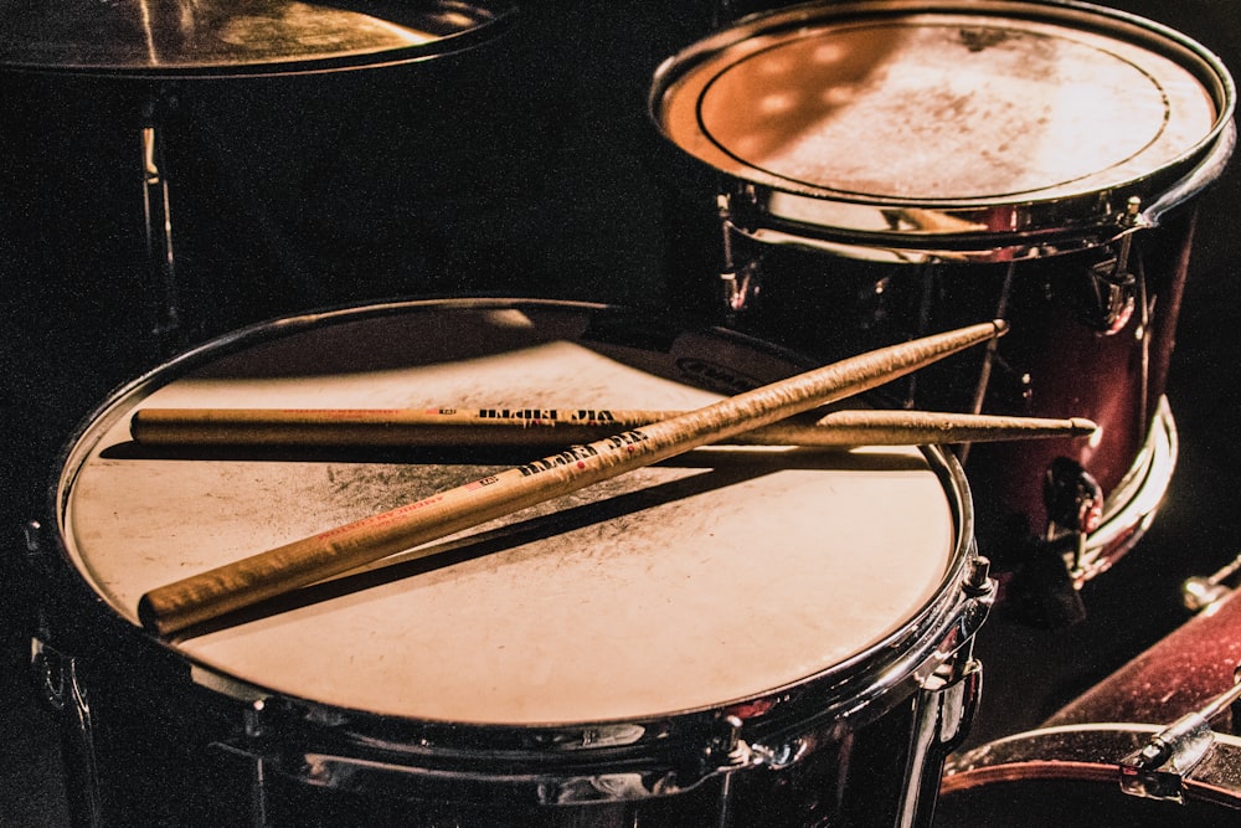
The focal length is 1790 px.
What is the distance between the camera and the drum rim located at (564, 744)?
630 mm.
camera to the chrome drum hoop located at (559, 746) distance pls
630 mm.
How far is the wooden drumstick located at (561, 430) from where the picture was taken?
760 mm.
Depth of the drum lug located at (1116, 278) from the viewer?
921 mm.
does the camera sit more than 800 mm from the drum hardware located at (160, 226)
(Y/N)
Y.
